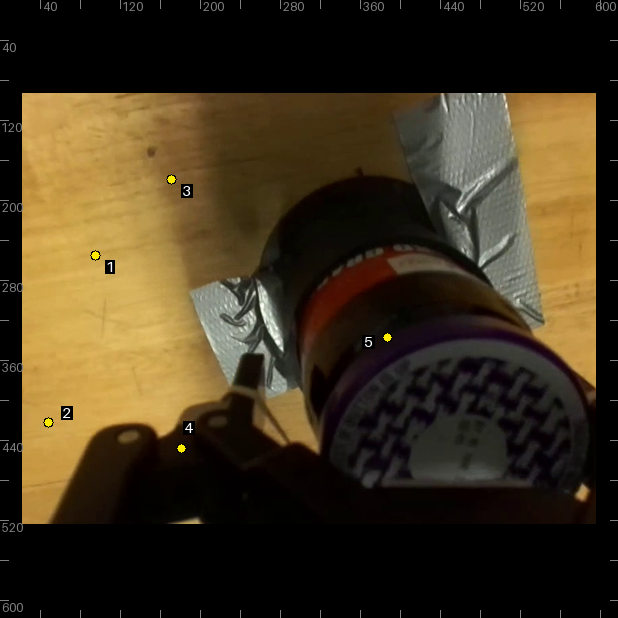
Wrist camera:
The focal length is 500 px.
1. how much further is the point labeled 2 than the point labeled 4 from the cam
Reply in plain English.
That's about 15.0 cm.
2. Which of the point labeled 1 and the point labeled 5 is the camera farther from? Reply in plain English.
The point labeled 1 is the farther one.
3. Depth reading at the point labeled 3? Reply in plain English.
Roughly 21.9 cm.
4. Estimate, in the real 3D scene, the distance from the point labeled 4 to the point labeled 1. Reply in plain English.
Around 14.8 cm.
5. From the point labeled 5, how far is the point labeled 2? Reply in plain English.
Just about 21.8 cm.
